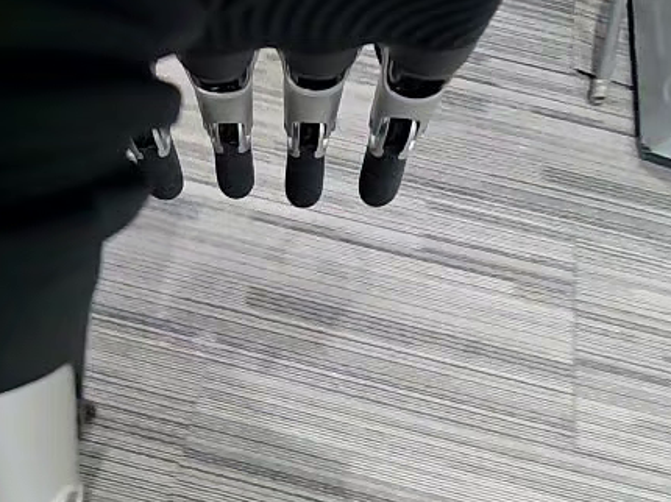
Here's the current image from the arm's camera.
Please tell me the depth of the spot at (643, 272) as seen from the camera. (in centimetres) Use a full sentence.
The camera sees the spot at (643, 272) at a depth of 74.7 cm.
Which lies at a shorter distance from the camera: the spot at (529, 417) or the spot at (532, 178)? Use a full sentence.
Depth-wise, of the spot at (529, 417) and the spot at (532, 178), the nearer is the spot at (529, 417).
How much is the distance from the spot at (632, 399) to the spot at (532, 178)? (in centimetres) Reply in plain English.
Straight-line distance, the spot at (632, 399) to the spot at (532, 178): 33.0 cm.
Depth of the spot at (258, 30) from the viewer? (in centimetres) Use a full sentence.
The camera is separated from the spot at (258, 30) by 7.8 cm.
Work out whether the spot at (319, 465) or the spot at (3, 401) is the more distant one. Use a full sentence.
Looking at the spot at (319, 465) and the spot at (3, 401), the one further back is the spot at (319, 465).
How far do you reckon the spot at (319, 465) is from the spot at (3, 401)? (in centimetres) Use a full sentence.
Going straight from the spot at (319, 465) to the spot at (3, 401) covers 53.6 cm.
